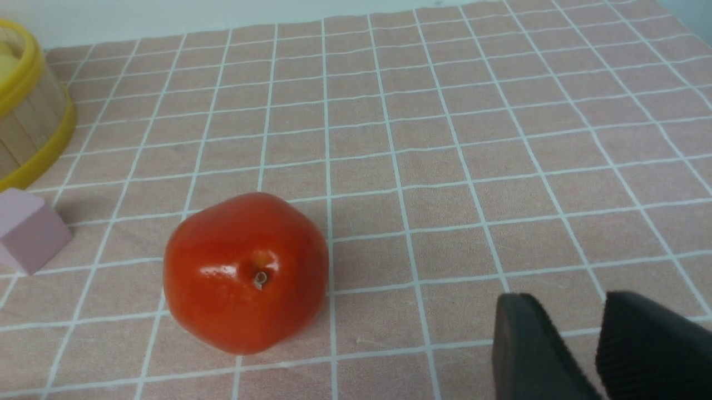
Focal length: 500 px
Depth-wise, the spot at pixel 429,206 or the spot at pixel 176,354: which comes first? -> The spot at pixel 176,354
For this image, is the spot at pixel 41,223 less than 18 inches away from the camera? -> Yes
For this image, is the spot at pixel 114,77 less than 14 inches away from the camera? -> No
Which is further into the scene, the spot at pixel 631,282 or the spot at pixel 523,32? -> The spot at pixel 523,32
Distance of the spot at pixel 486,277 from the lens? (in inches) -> 11.1 inches
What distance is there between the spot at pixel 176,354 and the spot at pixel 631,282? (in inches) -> 9.6 inches
